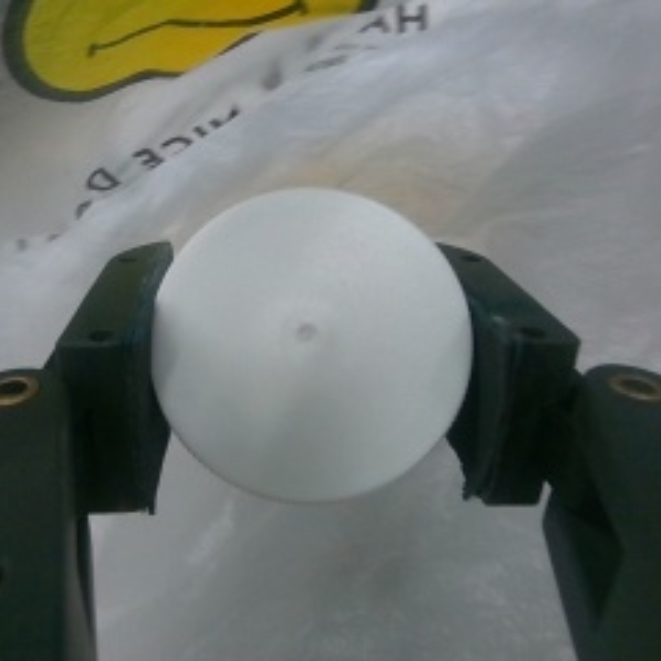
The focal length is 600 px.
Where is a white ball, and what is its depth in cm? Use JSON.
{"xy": [312, 331], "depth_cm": 8.8}
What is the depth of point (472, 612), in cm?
13.0
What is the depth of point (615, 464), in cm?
6.5
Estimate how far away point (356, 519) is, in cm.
15.2
